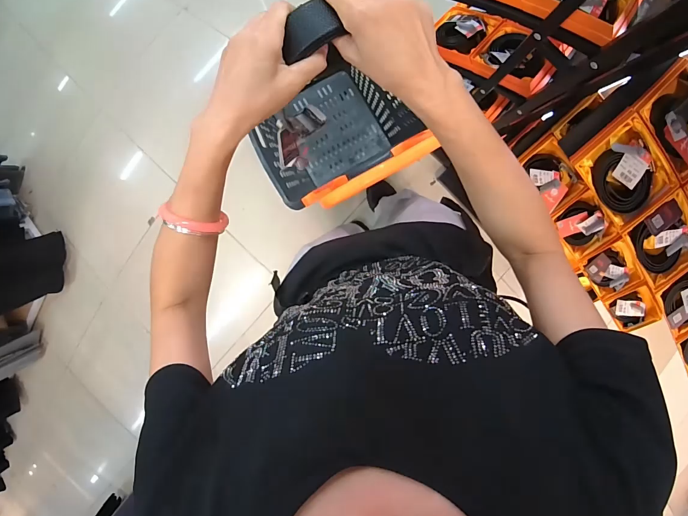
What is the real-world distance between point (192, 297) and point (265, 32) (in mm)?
258

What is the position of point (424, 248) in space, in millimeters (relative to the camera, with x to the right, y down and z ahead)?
(98, -11, 445)

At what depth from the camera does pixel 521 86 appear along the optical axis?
601 millimetres

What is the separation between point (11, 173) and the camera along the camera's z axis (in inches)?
46.17

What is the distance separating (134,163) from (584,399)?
1.598 m

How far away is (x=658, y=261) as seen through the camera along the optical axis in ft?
1.617

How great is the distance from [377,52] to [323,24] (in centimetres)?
4.9

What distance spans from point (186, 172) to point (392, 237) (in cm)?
26.4

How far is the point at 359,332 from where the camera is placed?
0.261 meters

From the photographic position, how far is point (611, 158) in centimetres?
47.3

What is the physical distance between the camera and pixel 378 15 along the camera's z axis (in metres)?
0.228

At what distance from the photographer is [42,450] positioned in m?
1.563

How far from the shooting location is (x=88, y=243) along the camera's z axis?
136.2 centimetres

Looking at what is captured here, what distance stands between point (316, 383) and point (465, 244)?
31.8 centimetres

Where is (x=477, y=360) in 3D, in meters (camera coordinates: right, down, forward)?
(0.083, 0.063, 0.215)

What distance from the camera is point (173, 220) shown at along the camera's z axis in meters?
0.321

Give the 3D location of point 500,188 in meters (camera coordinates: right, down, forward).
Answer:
(0.136, -0.060, 0.299)
